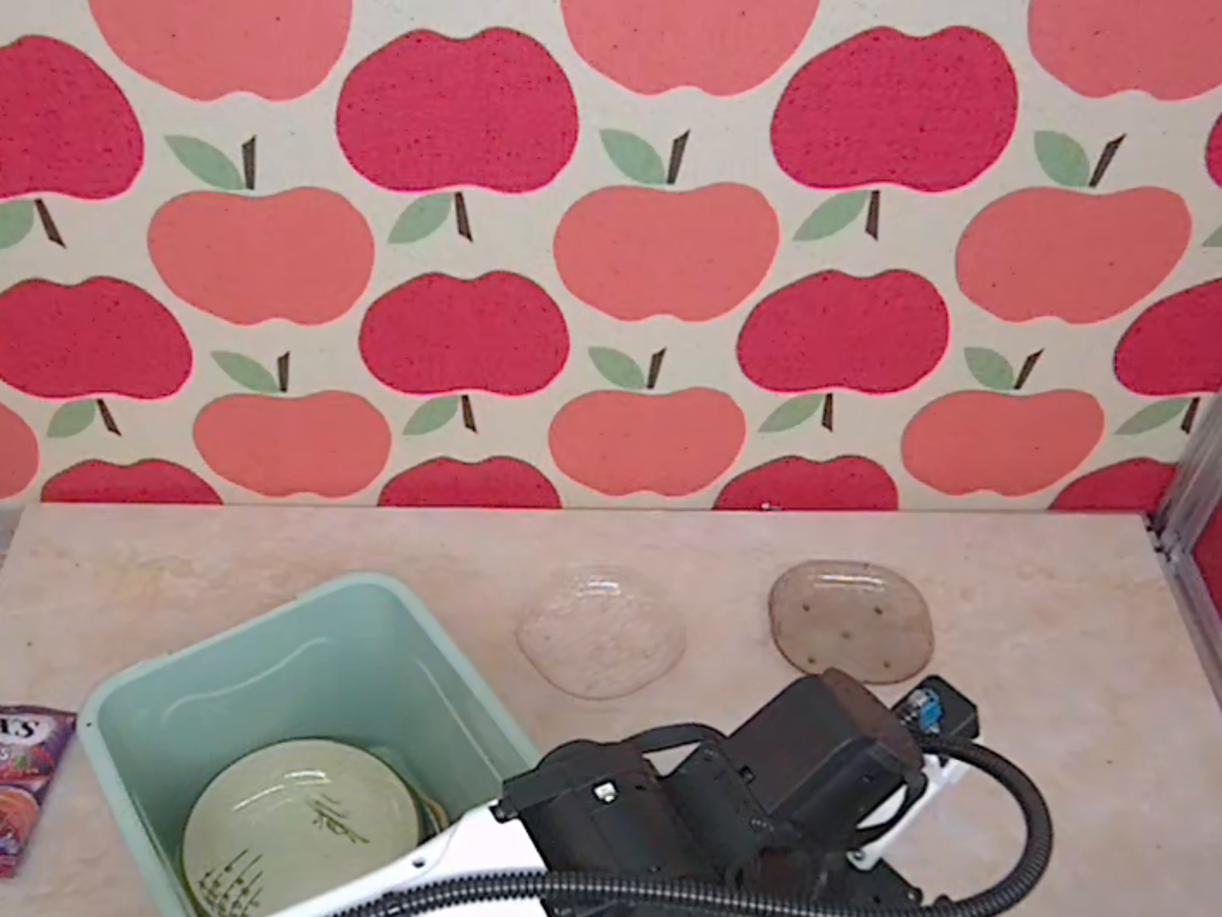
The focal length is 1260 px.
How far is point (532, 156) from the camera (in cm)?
100.2
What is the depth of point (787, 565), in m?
1.191
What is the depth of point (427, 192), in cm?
102.4
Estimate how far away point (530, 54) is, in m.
0.943
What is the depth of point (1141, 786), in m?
1.040
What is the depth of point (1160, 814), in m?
1.030
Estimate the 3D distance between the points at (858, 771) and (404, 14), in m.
0.686
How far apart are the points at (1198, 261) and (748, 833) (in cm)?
83.4
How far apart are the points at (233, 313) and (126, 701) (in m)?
0.402
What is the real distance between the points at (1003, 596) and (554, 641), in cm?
42.2
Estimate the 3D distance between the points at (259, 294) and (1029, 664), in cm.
75.0
